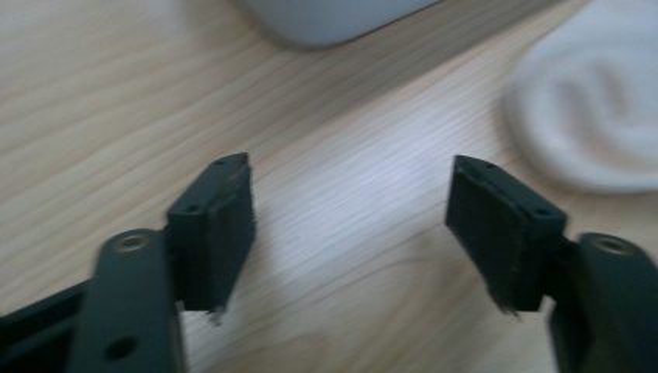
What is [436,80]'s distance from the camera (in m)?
0.15

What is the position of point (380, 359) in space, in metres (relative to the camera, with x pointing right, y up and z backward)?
(0.016, -0.052, -0.101)

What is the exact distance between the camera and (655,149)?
0.449 ft

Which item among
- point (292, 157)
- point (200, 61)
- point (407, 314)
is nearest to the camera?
point (407, 314)

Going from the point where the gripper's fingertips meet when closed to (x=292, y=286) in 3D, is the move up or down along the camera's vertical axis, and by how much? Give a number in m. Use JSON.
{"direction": "down", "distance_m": 0.037}

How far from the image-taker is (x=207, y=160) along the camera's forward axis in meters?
0.13

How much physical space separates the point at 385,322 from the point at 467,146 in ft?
0.25

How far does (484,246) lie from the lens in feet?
0.27

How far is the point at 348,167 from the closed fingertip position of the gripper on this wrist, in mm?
23

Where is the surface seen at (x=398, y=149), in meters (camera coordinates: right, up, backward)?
(0.027, 0.015, -0.134)

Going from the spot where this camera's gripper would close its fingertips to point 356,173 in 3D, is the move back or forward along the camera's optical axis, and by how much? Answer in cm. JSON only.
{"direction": "forward", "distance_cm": 2.1}

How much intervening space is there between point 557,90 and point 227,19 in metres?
0.16

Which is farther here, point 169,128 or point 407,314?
point 169,128

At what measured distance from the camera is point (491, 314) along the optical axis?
0.11 m

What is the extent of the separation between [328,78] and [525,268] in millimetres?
110

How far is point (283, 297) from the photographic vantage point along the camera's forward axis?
109 millimetres

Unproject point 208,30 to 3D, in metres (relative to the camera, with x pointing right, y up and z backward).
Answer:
(-0.058, 0.075, -0.161)

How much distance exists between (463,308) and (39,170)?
16.0 centimetres

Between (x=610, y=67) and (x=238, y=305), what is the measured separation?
19.2 cm

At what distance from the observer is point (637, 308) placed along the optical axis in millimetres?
54

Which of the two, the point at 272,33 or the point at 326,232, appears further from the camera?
the point at 272,33

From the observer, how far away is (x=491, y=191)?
81mm

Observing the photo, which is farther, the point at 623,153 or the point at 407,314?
the point at 623,153

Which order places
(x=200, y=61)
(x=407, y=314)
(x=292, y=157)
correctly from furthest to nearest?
1. (x=200, y=61)
2. (x=292, y=157)
3. (x=407, y=314)

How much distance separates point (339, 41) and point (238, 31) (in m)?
0.05

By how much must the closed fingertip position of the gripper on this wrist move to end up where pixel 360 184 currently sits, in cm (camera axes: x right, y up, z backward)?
(0.7, -0.4, -1.9)

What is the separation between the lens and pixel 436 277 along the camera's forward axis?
11.3cm
